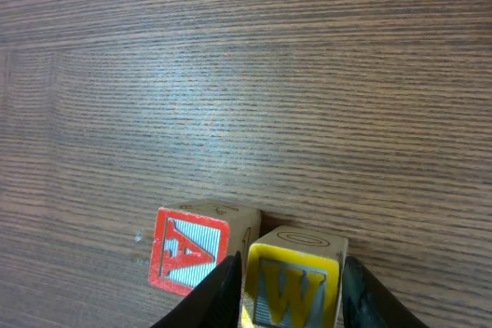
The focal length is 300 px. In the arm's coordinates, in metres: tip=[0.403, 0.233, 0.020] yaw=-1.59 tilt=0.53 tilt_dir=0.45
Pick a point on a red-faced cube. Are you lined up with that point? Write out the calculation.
Red-faced cube: pixel (206, 228)
Where the gripper would land: (291, 270)
Error right in the image ≈ -0.030 m
Error up in the image ≈ 0.011 m
Image right, in the arm's axes = (cos(yaw), sin(yaw)) = (cos(-1.59), sin(-1.59)) = (-0.019, -1.000)
Image up, in the arm's axes = (-sin(yaw), cos(yaw)) = (1.000, -0.019)
Move = error right × image right + error up × image up = -0.030 × (-0.019, -1.000) + 0.011 × (1.000, -0.019) = (0.012, 0.030) m
Target = tip + move = (0.403, 0.233) + (0.012, 0.030) = (0.415, 0.263) m
Length of the move = √(0.012² + 0.030²) = 0.032 m
Lined up (within 0.02 m)? 0.032 ≥ 0.02, so no
